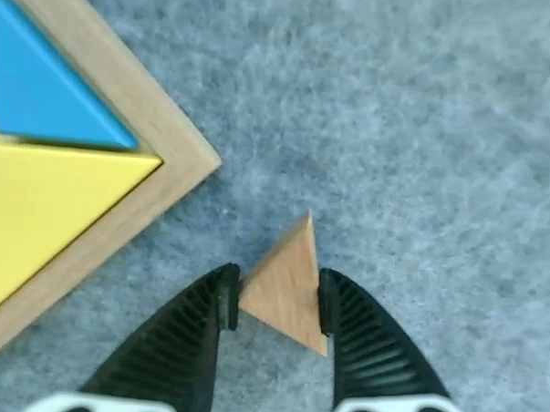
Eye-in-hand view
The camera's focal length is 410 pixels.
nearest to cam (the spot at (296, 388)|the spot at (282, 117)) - The spot at (282, 117).
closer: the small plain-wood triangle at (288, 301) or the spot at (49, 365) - The small plain-wood triangle at (288, 301).
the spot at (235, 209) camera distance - 0.120 meters.
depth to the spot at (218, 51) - 0.108 meters.
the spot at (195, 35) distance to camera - 0.107 meters.
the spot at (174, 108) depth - 0.107 meters.
